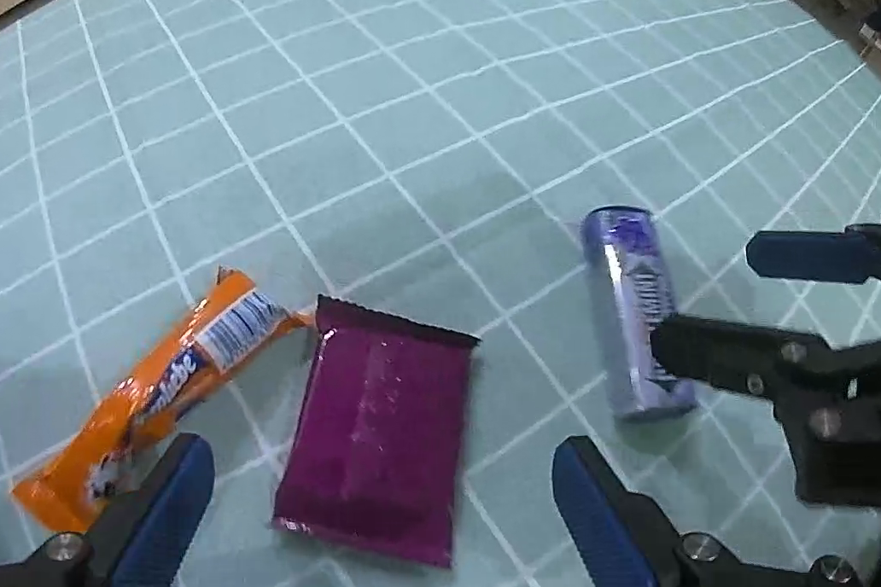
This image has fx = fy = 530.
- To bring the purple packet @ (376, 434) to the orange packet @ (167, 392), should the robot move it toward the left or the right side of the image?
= left
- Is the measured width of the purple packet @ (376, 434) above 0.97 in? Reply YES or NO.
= YES.
